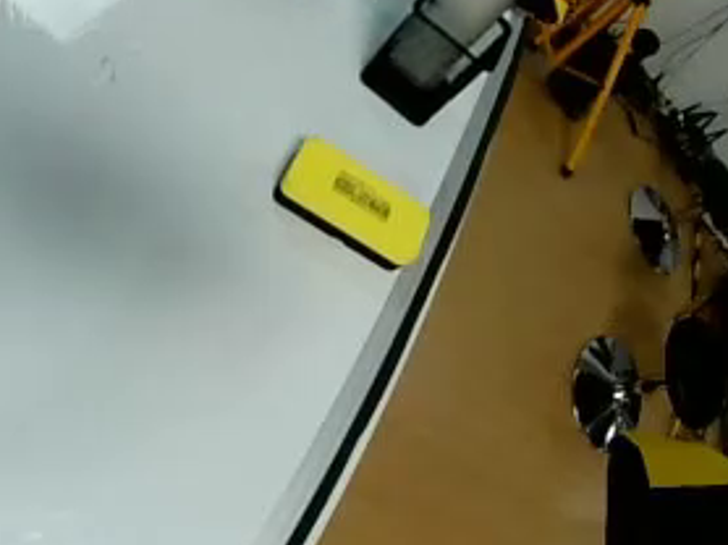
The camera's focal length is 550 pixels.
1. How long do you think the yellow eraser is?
About 11.5 centimetres.
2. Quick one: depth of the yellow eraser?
About 38.4 centimetres.
